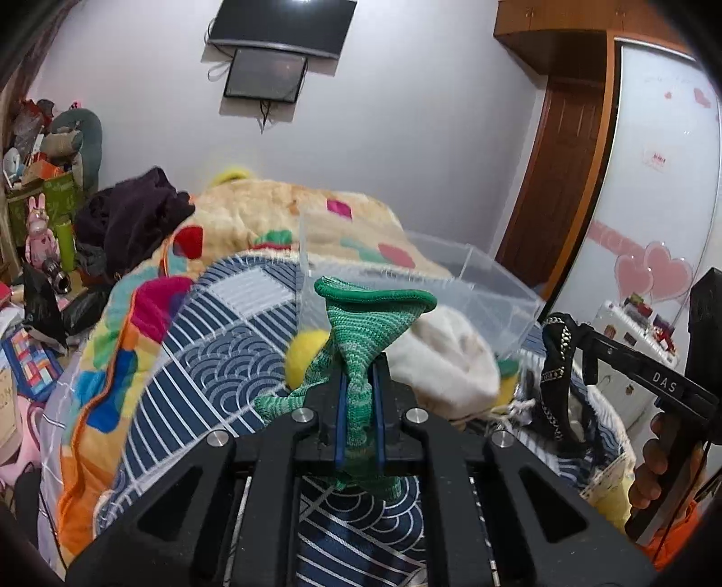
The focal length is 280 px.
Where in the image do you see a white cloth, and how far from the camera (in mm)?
(445, 361), 148 mm

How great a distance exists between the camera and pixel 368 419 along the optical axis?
89 mm

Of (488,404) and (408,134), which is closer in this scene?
(488,404)

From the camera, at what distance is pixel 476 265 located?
0.376 m

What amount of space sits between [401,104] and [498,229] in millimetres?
1415

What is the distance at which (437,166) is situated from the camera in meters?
1.736

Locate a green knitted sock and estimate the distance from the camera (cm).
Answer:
(368,325), 11.7 cm

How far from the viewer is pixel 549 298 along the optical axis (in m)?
1.207

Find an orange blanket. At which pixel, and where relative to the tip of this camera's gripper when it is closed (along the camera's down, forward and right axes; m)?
(271, 216), offset (-0.232, 0.557, -0.237)

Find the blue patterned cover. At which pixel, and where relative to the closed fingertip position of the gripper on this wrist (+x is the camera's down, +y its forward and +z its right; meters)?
(217, 356), offset (0.014, 0.054, -0.108)

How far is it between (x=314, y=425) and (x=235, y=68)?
157.9cm

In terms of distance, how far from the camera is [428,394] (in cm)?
14.2

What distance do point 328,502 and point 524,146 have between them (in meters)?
2.645

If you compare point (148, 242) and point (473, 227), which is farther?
point (473, 227)

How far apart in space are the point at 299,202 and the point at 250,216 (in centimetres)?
16.2

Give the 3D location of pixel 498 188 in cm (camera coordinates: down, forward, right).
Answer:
(-86.9, 202.6, 115.8)

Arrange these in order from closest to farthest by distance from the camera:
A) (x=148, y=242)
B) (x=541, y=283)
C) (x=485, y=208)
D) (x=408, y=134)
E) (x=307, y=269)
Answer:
(x=307, y=269) → (x=148, y=242) → (x=408, y=134) → (x=541, y=283) → (x=485, y=208)

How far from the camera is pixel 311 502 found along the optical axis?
11.4 centimetres

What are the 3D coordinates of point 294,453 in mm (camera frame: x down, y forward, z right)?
(42, 63, -18)

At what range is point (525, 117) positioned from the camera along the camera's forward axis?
170.9cm

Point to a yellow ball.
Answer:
(307,354)

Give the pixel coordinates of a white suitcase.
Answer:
(618, 325)

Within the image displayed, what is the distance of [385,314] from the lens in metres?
0.121
